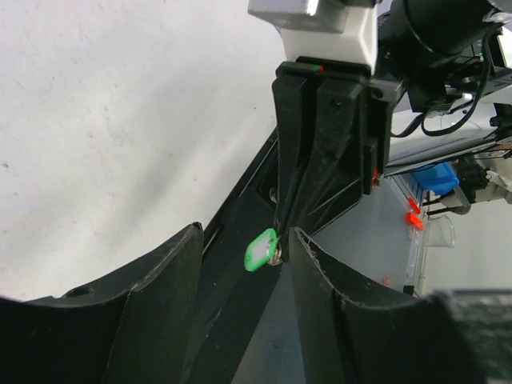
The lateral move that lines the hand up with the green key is 1.0 centimeters to the right.
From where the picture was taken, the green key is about 21.9 centimeters away.
